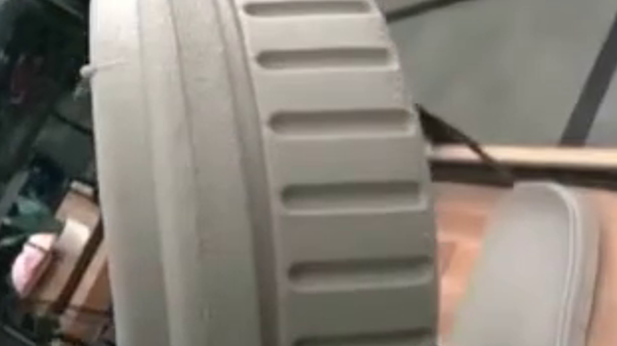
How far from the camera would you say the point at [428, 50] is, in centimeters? Approx. 250.4 cm
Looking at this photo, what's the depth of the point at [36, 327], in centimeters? Approx. 162.1 cm
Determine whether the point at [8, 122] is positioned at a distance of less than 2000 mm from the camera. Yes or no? No
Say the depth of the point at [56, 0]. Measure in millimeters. Approx. 4282 mm
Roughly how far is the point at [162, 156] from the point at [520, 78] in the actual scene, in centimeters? Approx. 208.6 cm
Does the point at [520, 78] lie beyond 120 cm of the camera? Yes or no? Yes
